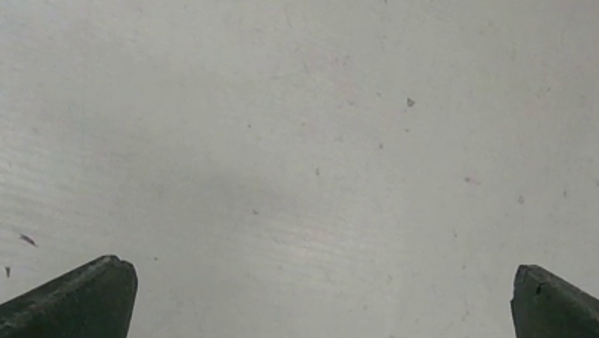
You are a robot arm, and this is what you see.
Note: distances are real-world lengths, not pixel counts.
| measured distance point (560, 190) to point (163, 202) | 24.8 cm |
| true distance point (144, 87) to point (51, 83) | 3.2 cm |
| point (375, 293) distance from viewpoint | 28.9 cm |
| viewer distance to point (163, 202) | 24.1 cm |
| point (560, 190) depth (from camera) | 37.9 cm |
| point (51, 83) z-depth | 22.6 cm |
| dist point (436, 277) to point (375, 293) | 4.0 cm |
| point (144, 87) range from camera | 24.4 cm |
